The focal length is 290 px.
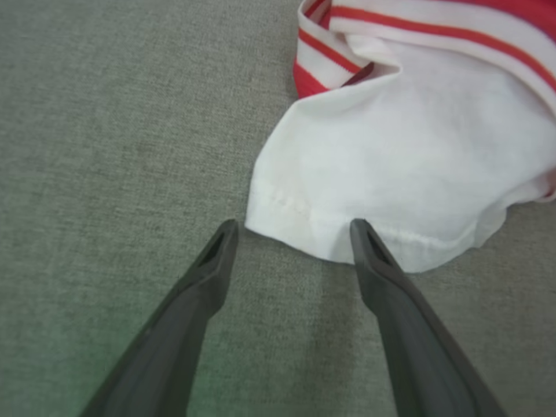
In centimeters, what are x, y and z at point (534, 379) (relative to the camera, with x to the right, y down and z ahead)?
(9.8, 6.5, 10.2)

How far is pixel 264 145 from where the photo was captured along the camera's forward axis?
11.1 cm

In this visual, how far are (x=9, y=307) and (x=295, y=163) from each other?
0.096 meters

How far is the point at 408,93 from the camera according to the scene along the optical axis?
103 millimetres

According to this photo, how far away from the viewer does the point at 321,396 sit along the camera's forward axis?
0.290 feet

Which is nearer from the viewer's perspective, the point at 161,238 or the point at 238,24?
the point at 161,238

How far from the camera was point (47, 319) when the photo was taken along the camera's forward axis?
0.265 ft

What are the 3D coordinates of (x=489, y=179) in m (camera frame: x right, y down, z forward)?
(0.073, -0.010, 0.095)

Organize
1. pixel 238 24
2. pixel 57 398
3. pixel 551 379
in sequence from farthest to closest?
pixel 238 24
pixel 551 379
pixel 57 398

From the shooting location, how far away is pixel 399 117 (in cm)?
10.3

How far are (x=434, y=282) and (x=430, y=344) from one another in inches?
2.10

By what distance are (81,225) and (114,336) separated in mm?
35

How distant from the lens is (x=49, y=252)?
0.086 meters

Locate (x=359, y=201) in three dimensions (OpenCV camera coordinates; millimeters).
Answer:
(29, -2, 101)

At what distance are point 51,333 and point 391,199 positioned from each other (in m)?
0.112

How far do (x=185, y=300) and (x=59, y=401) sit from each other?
47 millimetres

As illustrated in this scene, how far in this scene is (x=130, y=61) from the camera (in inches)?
4.52

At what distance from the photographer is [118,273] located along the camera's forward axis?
88 millimetres

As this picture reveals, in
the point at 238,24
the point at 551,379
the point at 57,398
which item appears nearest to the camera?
the point at 57,398

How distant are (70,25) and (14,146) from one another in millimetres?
62

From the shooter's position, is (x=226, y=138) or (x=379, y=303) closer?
(x=379, y=303)

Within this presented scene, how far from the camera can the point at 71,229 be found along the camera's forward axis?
0.089m

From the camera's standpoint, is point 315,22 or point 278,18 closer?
point 315,22
